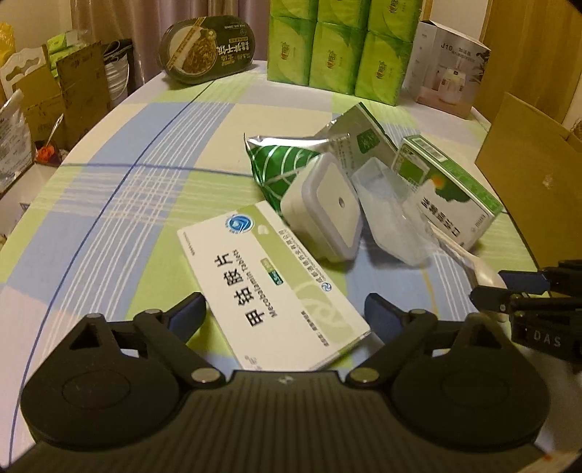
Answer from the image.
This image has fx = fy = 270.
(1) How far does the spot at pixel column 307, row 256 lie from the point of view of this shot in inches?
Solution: Approx. 6.6 in
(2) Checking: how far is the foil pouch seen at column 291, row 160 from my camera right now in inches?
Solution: Approx. 8.1 in
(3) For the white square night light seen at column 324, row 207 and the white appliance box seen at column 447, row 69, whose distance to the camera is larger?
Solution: The white appliance box
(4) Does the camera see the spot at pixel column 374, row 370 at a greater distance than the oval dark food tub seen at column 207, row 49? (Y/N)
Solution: N
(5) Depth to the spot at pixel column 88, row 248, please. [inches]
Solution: Approx. 7.2 in
